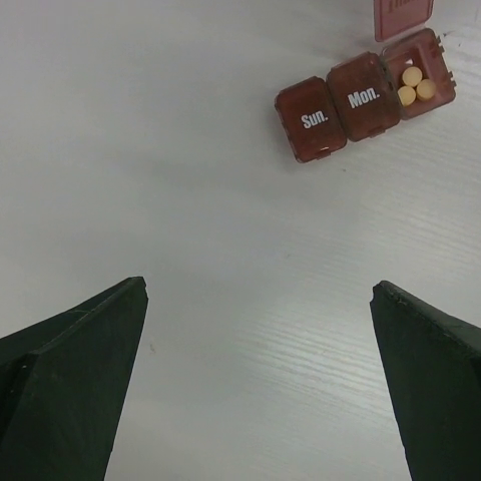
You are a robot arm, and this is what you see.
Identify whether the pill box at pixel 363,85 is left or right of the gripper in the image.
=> Right, no doubt.
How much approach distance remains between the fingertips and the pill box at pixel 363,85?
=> It's 10.7 cm.
